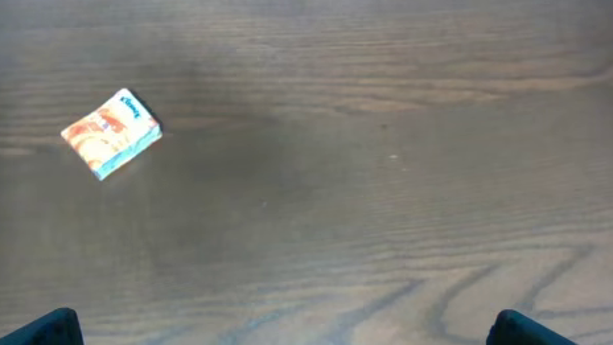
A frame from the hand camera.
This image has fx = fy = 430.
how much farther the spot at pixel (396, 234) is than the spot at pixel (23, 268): 7.3cm
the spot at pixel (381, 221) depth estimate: 43.0cm
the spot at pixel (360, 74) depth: 48.4cm
